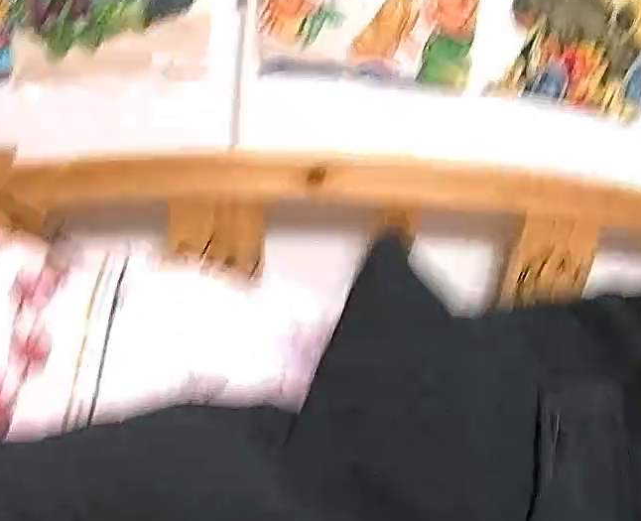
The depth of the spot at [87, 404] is 223 millimetres.
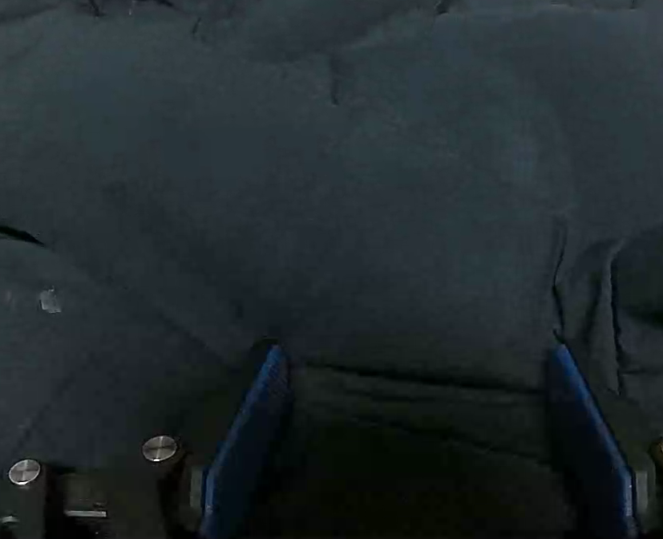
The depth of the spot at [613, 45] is 120 millimetres.
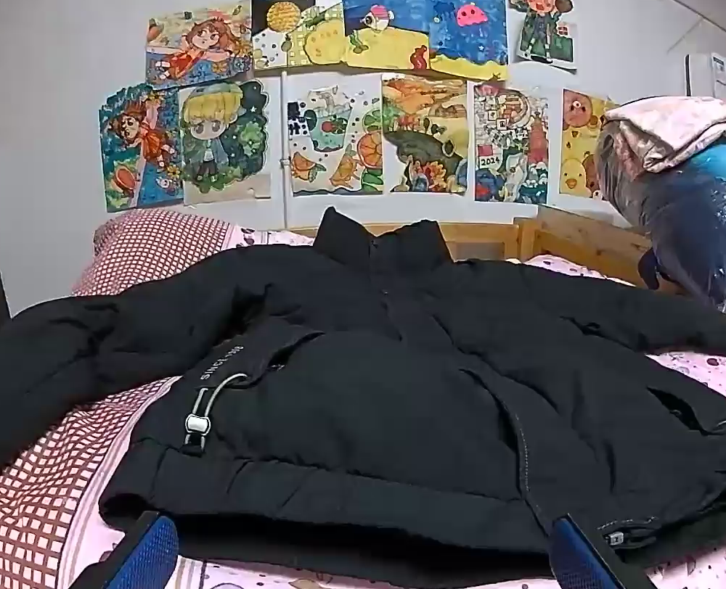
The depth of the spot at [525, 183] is 1339 millimetres.
